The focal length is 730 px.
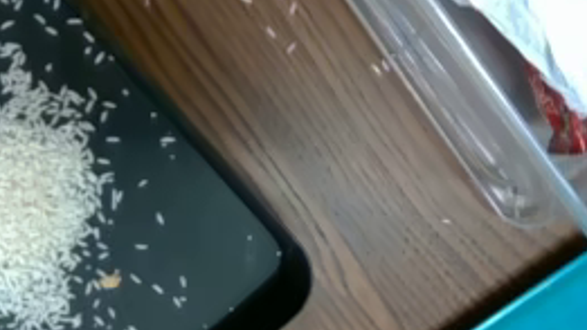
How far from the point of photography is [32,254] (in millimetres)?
357

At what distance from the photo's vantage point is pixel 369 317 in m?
0.389

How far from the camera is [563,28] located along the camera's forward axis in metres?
0.320

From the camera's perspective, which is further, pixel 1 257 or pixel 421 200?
pixel 421 200

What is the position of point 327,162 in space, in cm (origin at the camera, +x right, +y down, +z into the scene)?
(1.7, -0.1, 37.4)

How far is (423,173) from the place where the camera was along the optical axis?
0.382 m

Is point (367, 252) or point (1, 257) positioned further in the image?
point (367, 252)

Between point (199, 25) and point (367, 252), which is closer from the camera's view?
point (199, 25)

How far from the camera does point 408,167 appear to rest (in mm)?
380

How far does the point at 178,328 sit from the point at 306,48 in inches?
6.19

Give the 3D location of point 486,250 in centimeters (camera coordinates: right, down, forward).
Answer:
(10.2, 4.6, 39.2)

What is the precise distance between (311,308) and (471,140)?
0.394 feet

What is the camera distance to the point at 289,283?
37.6cm

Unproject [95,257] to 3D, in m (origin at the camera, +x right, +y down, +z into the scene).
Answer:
(-0.100, 0.046, 0.362)

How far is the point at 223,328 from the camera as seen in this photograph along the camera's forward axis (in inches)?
14.77

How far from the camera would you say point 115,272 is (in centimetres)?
36.4

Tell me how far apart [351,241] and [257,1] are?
13.1 centimetres

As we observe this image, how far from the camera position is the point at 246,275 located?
1.227 feet

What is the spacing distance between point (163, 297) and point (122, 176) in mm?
66

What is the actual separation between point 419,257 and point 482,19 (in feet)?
0.410

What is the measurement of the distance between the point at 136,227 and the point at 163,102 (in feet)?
0.211
